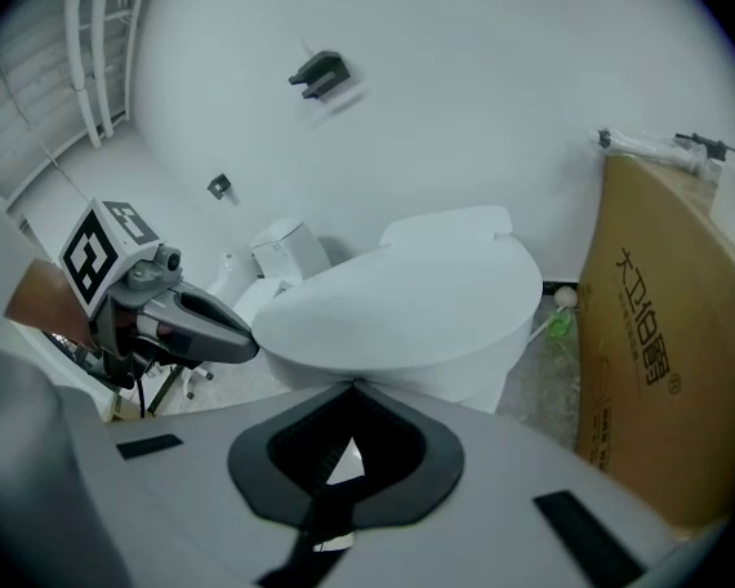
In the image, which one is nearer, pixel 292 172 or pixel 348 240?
pixel 292 172

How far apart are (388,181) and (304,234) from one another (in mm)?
445

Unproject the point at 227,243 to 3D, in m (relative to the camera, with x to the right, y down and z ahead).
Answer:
(-1.591, -0.576, 1.872)

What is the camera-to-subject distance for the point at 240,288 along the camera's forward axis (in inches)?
58.10

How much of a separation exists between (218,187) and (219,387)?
1.503 meters

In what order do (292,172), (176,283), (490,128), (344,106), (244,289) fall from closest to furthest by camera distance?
1. (176,283)
2. (490,128)
3. (344,106)
4. (292,172)
5. (244,289)

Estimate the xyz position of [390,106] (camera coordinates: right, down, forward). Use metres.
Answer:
(0.081, -0.595, 0.471)

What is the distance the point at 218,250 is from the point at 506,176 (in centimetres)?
257.7

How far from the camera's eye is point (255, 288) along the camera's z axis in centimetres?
91.7

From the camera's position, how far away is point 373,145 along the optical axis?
59.9 centimetres

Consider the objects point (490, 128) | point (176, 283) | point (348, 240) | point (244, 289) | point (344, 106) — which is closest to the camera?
point (176, 283)

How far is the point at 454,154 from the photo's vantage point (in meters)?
0.519

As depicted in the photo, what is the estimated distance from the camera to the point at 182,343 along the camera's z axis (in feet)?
0.371

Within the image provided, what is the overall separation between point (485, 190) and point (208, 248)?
2511mm

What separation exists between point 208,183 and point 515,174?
1.938m

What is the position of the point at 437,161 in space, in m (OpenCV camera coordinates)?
(0.243, -0.443, 0.564)

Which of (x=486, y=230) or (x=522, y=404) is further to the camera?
(x=522, y=404)

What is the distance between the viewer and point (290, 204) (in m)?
1.018

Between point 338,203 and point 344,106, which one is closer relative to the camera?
point 344,106

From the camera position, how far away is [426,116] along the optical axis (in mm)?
461

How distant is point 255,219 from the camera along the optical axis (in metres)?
1.286

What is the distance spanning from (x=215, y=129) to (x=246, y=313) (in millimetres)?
1090

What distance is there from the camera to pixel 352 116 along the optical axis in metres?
0.535
